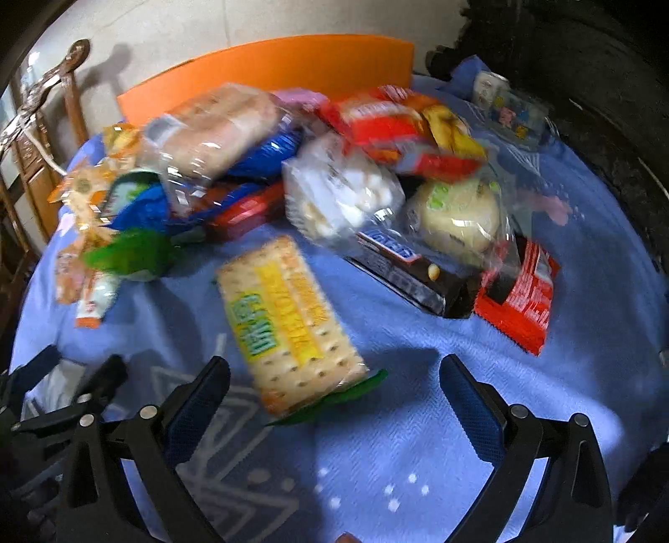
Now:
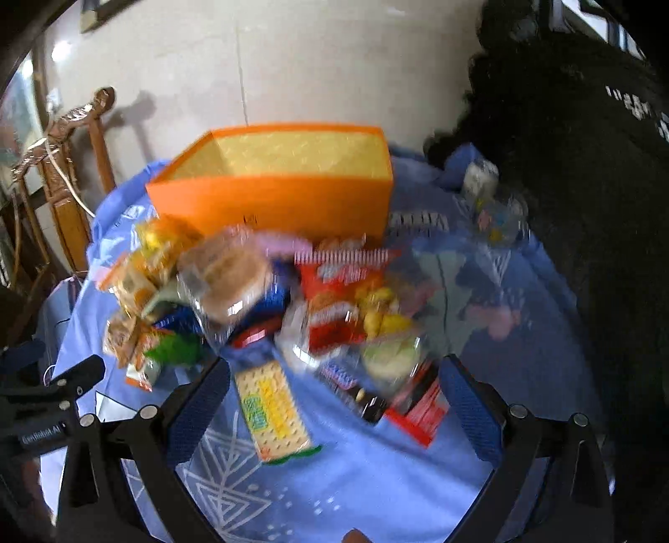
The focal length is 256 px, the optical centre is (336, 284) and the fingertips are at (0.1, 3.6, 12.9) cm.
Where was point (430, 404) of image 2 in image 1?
[531, 280]
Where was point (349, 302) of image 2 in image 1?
[404, 105]
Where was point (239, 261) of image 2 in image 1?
[229, 96]
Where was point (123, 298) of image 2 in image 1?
[75, 206]
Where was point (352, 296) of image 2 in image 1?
[404, 104]
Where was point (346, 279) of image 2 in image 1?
[390, 94]
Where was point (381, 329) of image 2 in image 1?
[454, 147]
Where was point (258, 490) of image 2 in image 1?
[268, 480]
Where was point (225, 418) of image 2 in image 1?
[201, 346]
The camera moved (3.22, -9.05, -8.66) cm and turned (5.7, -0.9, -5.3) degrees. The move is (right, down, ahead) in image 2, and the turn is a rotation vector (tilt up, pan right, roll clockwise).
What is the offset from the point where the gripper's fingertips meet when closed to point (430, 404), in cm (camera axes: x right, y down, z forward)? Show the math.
In image 1: (531, 280)
Lens distortion: too large to triangulate
Depth ≈ 20.6 cm
Right of the camera ≈ 8.7 cm
Down from the camera ≈ 11.1 cm
From the fingertips = (right, down, depth) - fingertips = (8.7, 11.1, 20.6) - (0.1, 3.6, 12.9) = (8.6, 7.5, 7.7) cm
Would the fingertips close on that exact spot? no
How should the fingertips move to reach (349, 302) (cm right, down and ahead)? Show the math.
In image 1: (404, 105)
Lens distortion: too large to triangulate
Depth ≈ 19.8 cm
Right of the camera = (x - centre x) · depth / focal length = (349 - 336) · 19.8 / 256 = 1.0 cm
Down from the camera = (y - centre y) · depth / focal length = (302 - 284) · 19.8 / 256 = 1.4 cm
From the fingertips = (right, down, depth) - fingertips = (1.0, 1.4, 19.8) - (0.1, 3.6, 12.9) = (0.9, -2.2, 6.9) cm
Would the fingertips close on that exact spot? no
